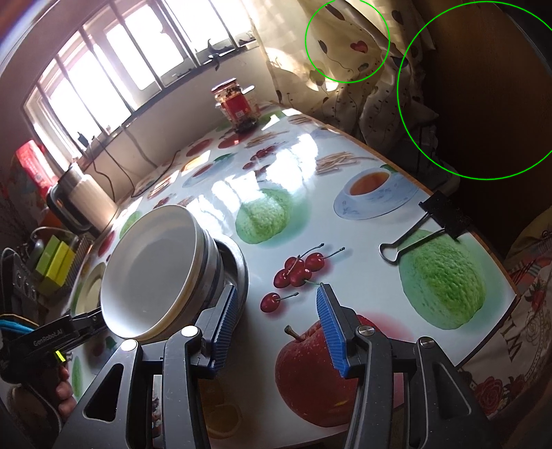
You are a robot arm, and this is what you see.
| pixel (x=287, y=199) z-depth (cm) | 25 |
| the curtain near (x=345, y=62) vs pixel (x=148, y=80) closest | curtain near (x=345, y=62) |
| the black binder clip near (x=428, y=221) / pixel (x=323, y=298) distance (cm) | 13 |
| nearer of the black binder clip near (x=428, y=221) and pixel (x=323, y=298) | pixel (x=323, y=298) |
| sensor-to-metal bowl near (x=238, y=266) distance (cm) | 16 |
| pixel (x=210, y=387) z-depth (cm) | 14 |
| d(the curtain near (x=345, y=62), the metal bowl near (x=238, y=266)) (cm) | 59 |
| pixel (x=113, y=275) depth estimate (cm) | 15 |
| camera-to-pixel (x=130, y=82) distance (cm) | 49 |
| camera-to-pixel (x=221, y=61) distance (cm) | 51 |
